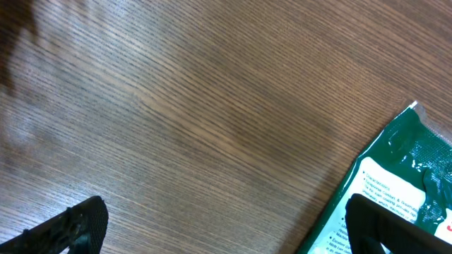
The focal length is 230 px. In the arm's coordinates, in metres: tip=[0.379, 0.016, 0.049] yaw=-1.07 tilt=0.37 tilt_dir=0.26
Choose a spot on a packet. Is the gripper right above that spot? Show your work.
Packet: pixel (399, 173)
Where the gripper would land: (217, 168)
Gap right in the image ≈ 0.135 m
Gap up in the image ≈ -0.007 m
Image right, in the arm's axes = (cos(yaw), sin(yaw)) = (cos(-1.07), sin(-1.07)) = (0.480, -0.877)
Image up, in the arm's axes = (-sin(yaw), cos(yaw)) = (0.877, 0.480)
Move = gap right × image right + gap up × image up = 0.135 × (0.480, -0.877) + (-0.007) × (0.877, 0.480) = (0.059, -0.122) m
Goal = tip + move = (0.379, 0.016) + (0.059, -0.122) = (0.438, -0.106) m
Length of the move = √(0.059² + (-0.122)²) = 0.136 m
Lined up (within 0.02 m)? 0.136 ≥ 0.02, so no
